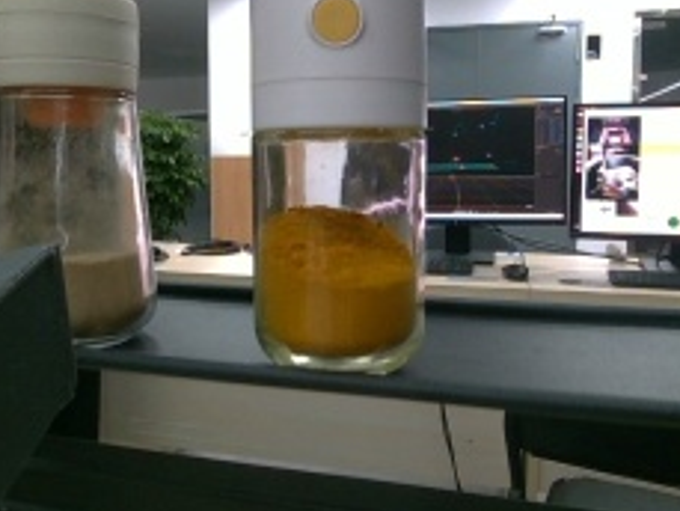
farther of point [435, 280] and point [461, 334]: point [435, 280]
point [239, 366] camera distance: 22 cm
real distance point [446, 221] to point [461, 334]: 161 cm
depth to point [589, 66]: 350 cm
